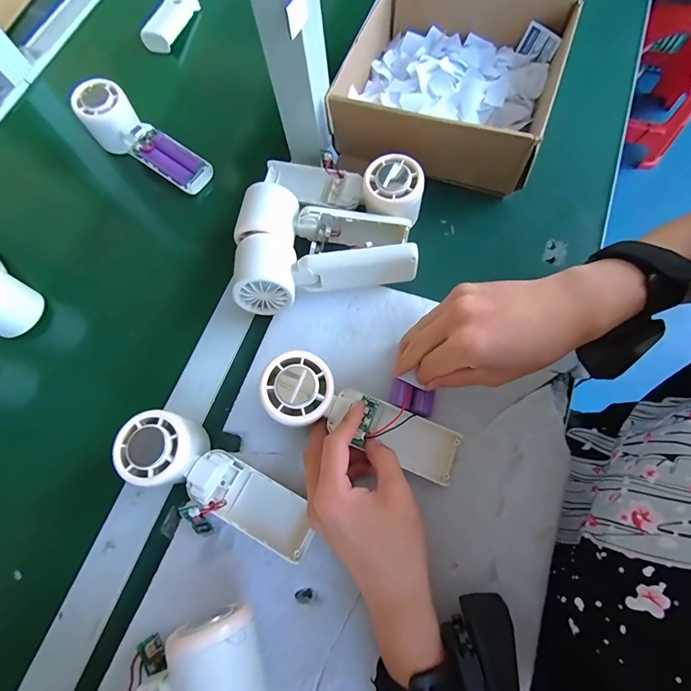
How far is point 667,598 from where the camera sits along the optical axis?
212mm

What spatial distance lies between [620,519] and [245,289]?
320mm

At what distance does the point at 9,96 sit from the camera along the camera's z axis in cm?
50.2

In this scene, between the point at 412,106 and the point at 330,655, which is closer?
the point at 330,655

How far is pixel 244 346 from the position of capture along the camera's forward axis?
0.372 meters

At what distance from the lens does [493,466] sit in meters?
0.299

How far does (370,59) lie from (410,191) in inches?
8.33

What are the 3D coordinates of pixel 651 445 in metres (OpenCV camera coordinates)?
(0.199, 0.065, 0.243)

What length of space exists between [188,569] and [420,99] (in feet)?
1.624

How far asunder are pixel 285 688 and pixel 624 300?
0.344 m

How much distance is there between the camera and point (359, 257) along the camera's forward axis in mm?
332

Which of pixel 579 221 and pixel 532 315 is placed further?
pixel 579 221

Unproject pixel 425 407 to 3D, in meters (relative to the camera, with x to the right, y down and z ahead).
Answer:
(0.066, 0.051, 0.309)

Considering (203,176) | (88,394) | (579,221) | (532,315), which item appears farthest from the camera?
(88,394)

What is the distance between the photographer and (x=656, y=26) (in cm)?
96.0

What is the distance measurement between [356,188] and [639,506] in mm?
337

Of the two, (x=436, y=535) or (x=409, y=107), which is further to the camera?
(x=409, y=107)

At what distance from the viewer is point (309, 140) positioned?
0.390 m

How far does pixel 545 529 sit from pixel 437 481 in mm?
90

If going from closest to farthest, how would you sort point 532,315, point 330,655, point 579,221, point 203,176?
point 532,315
point 330,655
point 579,221
point 203,176

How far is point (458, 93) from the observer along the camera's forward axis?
0.405 meters

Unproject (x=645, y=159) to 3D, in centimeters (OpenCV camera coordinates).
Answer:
(97.4, -60.5, 121.9)

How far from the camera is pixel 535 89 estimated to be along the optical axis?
1.334 feet
